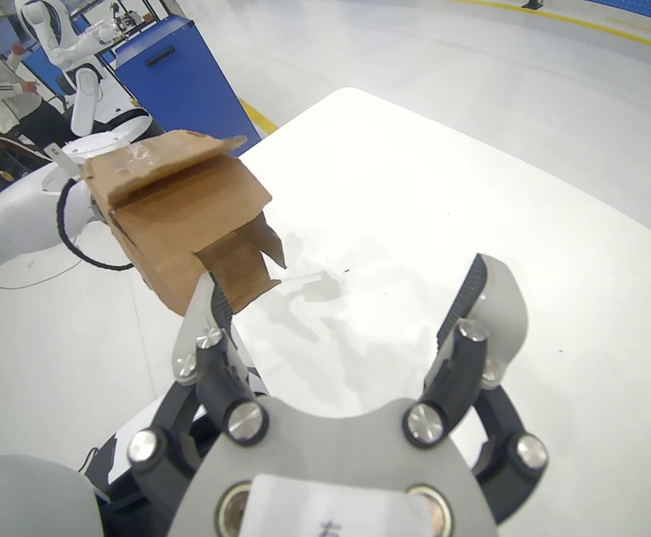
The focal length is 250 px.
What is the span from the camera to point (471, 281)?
9.2cm

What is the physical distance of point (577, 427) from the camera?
0.26 m

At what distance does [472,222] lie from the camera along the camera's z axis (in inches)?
16.46

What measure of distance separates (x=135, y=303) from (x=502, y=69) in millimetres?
2812

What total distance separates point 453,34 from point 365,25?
104.3 cm

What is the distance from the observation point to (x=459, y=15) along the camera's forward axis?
2.24 meters

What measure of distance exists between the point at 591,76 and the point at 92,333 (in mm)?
3408

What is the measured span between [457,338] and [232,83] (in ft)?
11.43

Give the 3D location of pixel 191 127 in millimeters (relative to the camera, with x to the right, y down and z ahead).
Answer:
(-753, -670, 1201)

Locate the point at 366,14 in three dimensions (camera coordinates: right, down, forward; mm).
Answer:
(325, -2858, 2729)

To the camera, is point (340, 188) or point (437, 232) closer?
point (437, 232)

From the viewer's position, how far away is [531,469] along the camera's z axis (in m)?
0.06

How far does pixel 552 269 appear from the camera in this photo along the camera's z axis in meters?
0.35

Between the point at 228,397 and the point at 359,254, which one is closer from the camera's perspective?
the point at 228,397

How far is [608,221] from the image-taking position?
36.8cm

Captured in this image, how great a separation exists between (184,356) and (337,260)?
36.1 centimetres

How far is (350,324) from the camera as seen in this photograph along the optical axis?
0.38 metres

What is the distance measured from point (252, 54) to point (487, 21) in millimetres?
2603

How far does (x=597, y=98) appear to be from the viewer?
53.83 inches

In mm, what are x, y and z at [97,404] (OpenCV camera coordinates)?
(-1112, 678, 997)

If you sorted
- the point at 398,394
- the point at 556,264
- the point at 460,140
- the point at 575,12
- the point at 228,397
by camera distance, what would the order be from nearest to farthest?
the point at 228,397 → the point at 398,394 → the point at 556,264 → the point at 460,140 → the point at 575,12

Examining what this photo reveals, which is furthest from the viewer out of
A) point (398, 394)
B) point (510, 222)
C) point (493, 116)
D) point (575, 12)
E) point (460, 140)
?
point (575, 12)

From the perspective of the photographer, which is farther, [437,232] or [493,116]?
[493,116]
